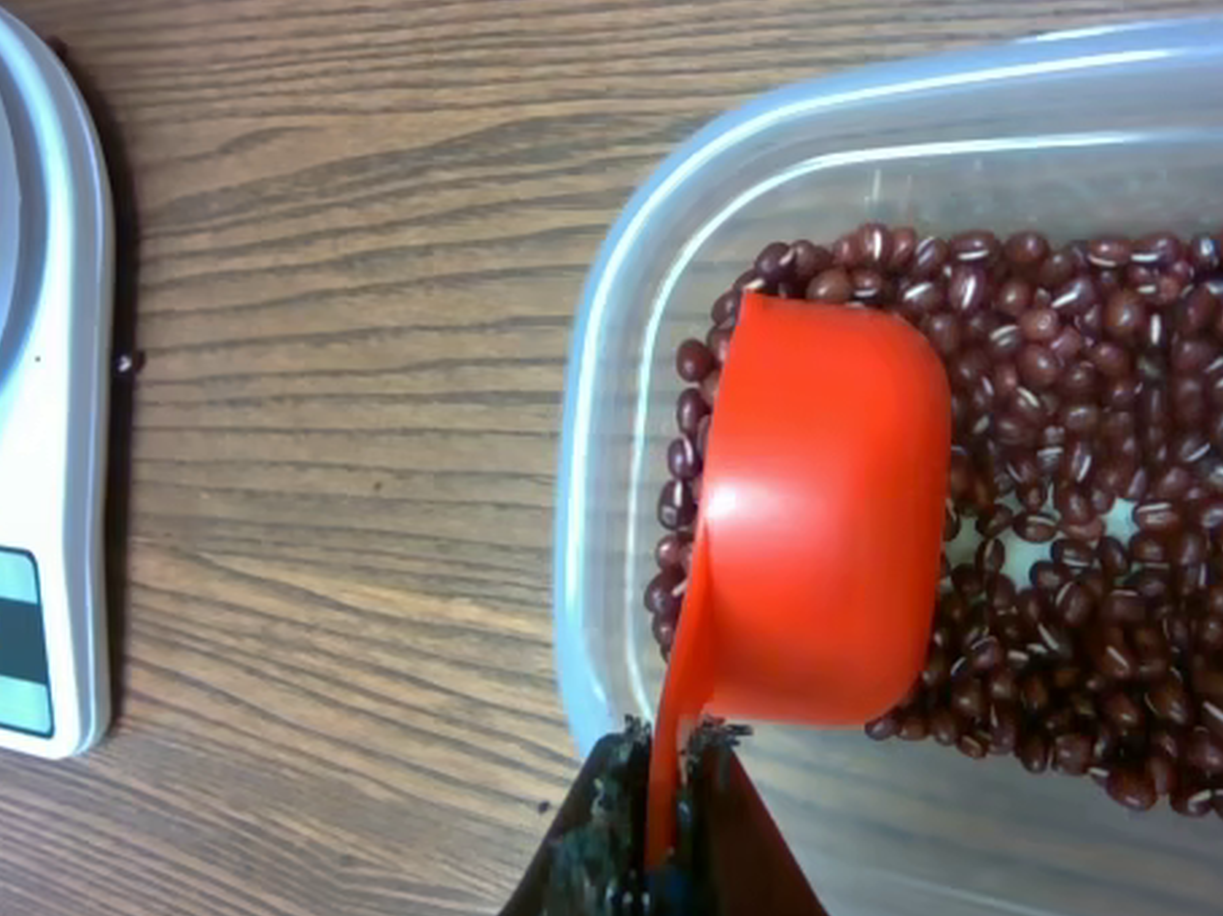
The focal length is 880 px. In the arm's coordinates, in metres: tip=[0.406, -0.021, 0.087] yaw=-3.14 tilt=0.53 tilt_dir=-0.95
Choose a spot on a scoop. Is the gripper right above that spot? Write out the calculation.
Scoop: at (804, 631)
Spot straight below the gripper: (735, 727)
Error right in the image ≈ 0.010 m
Error up in the image ≈ 0.014 m
Image right, in the arm's axes = (cos(yaw), sin(yaw)) = (cos(-3.14), sin(-3.14)) = (-1.000, -0.002)
Image up, in the arm's axes = (-sin(yaw), cos(yaw)) = (0.002, -1.000)
Move = error right × image right + error up × image up = 0.010 × (-1.000, -0.002) + 0.014 × (0.002, -1.000) = (-0.010, -0.014) m
New position = tip + move = (0.406, -0.021) + (-0.010, -0.014) = (0.396, -0.035) m
Distance to move = √((-0.010)² + (-0.014)²) = 0.017 m
Lined up (within 0.02 m)? 0.017 < 0.02, so yes
